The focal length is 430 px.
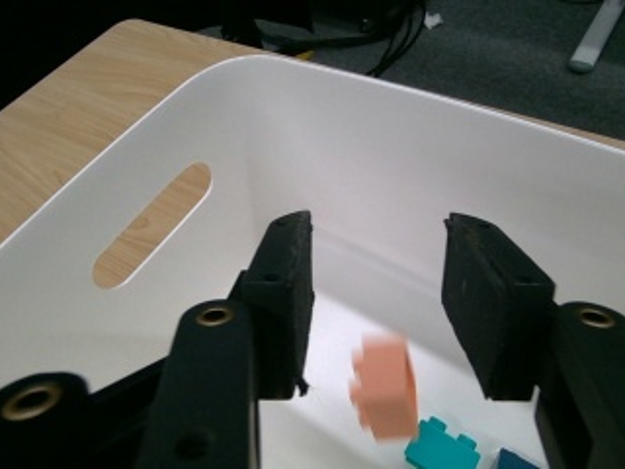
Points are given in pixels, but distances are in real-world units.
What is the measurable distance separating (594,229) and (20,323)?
24.1cm

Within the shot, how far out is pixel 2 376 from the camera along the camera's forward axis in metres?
0.163

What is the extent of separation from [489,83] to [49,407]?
154.9cm

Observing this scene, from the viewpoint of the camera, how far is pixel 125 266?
0.349 metres

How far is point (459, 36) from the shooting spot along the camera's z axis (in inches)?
60.52

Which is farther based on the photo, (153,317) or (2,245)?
(153,317)

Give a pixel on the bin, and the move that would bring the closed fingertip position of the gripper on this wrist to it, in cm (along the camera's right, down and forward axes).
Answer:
(420, 155), offset (3.5, -4.4, 8.9)

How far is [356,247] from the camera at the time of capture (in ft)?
0.985

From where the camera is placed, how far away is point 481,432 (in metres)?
0.230

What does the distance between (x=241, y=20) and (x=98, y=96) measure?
0.995 meters

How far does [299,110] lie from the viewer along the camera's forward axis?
8.93 inches

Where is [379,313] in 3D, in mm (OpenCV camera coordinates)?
(45, 52, 278)

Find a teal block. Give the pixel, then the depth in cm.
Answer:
(440, 444), 20.3 cm

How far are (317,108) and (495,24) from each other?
64.98 inches

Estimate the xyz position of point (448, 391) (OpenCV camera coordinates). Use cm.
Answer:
(8.0, 9.3, 24.5)

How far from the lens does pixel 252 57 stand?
0.214 metres

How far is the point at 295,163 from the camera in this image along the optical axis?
26.2 centimetres

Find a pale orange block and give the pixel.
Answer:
(385, 387)

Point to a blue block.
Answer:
(518,460)

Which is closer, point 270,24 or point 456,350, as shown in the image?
point 456,350
